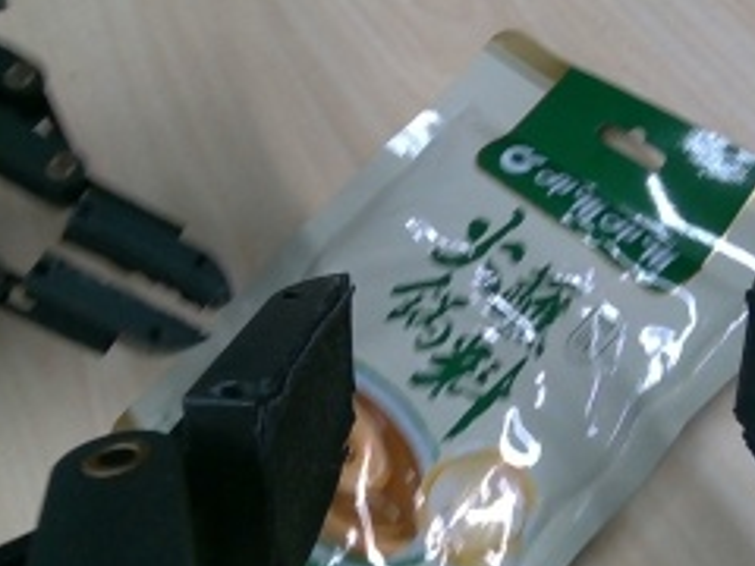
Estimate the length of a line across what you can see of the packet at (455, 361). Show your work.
Real size ≈ 12.7 cm
Edges: (302, 231), (621, 501)
Size in pixels = sqrt((621 - 302)^2 + (501 - 231)^2) = 418 px
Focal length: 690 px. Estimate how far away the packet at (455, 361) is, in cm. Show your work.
Distance = focal length * real size / size in pixels = 690 * 12.7 / 418 = 21.0 cm
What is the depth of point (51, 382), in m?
0.219
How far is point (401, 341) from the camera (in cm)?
18.9
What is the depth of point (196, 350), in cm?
21.3
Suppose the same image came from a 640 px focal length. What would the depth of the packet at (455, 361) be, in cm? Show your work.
Distance = focal length * real size / size in pixels = 640 * 12.7 / 418 = 19.4 cm
